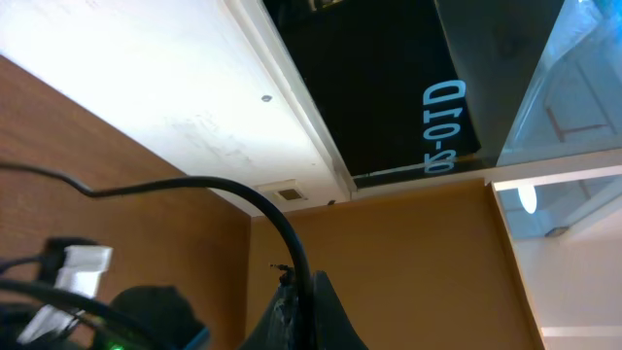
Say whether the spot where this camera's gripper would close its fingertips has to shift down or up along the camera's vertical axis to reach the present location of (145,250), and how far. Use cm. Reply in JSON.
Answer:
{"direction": "down", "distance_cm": 12.6}

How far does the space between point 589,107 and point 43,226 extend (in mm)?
1094

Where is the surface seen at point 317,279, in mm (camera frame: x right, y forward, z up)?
(1, 85, -28)

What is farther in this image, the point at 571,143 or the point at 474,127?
the point at 571,143

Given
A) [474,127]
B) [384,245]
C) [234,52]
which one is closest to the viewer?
[234,52]

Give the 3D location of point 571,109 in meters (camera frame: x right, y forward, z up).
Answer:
(0.593, 0.711, 0.150)

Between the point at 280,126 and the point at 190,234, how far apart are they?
38.9 cm

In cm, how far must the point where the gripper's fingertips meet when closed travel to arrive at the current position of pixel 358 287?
88.6

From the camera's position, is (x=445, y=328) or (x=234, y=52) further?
(x=445, y=328)

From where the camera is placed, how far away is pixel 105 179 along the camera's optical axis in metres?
0.60

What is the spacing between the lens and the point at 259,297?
1.02 metres

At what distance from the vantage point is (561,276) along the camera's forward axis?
5.292ft

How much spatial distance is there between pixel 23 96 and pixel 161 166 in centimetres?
29.8

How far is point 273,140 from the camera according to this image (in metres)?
0.71

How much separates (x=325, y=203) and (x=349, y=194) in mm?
85

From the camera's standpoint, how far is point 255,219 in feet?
3.76

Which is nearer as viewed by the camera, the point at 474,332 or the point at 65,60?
the point at 65,60

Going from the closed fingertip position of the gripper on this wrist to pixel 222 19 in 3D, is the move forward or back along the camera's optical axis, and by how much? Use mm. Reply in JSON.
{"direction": "forward", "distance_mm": 339}

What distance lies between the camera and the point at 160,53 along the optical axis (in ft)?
1.58

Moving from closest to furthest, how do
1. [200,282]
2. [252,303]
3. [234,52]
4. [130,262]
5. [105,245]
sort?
[234,52], [105,245], [130,262], [200,282], [252,303]

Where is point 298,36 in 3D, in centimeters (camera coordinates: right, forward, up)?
(-2.1, 52.1, 23.0)

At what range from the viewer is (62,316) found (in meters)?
0.26

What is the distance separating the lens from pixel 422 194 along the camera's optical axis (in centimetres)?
96.9

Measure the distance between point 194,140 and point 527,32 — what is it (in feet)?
2.18

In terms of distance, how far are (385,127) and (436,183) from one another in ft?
1.09

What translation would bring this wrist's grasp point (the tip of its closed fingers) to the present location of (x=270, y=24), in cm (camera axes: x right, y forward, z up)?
(-6.3, 39.2, 26.7)

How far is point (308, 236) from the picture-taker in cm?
104.0
